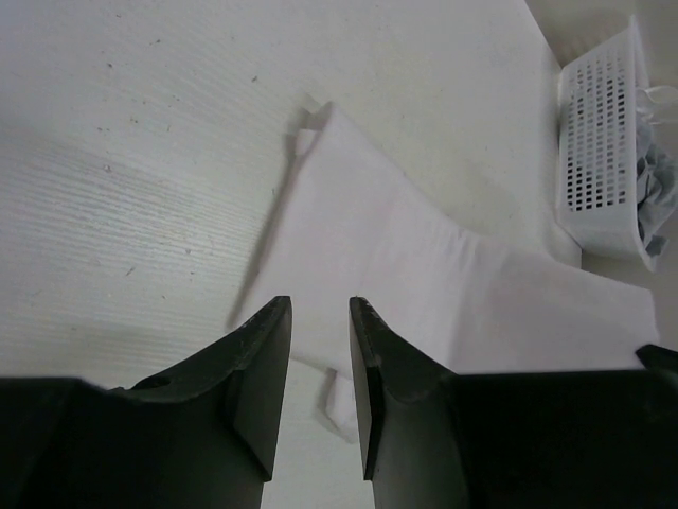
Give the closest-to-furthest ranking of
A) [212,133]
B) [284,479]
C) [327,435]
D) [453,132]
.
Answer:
[212,133], [284,479], [327,435], [453,132]

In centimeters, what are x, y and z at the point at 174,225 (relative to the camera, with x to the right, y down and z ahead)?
(-7.5, -1.7, 19.7)

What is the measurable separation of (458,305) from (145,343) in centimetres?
28.9

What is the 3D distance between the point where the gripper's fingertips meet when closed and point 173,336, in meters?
0.09

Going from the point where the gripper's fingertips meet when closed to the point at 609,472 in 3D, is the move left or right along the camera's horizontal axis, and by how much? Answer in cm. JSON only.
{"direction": "right", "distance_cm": 2.4}

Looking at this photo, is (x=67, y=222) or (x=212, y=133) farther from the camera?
(x=212, y=133)

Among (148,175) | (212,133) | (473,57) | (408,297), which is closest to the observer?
(148,175)

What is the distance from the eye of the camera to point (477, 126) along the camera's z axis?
1.450ft

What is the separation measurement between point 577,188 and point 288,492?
1.935 ft

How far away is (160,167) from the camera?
0.19m

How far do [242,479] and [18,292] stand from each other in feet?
0.41

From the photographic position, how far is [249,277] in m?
0.23

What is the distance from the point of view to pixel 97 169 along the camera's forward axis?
0.17 m

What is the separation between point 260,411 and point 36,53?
0.16 metres

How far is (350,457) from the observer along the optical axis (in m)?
0.28

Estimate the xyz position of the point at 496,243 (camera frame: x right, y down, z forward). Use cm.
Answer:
(17.1, -1.8, 42.6)

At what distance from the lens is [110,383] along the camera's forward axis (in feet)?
0.57

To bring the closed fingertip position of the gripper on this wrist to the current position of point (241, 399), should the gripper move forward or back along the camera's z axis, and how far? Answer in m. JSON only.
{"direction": "back", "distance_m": 0.066}

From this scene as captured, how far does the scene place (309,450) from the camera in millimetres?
253

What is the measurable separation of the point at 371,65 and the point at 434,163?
108mm

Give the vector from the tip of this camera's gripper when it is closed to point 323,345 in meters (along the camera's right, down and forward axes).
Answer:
(0.000, 0.038, 0.116)

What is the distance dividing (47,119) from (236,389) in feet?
0.49

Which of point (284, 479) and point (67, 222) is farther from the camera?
point (284, 479)

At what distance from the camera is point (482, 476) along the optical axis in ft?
0.11

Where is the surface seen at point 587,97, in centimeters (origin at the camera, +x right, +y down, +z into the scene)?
(39.4, -25.1, 62.8)

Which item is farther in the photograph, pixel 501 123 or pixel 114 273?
pixel 501 123

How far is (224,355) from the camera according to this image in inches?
3.57
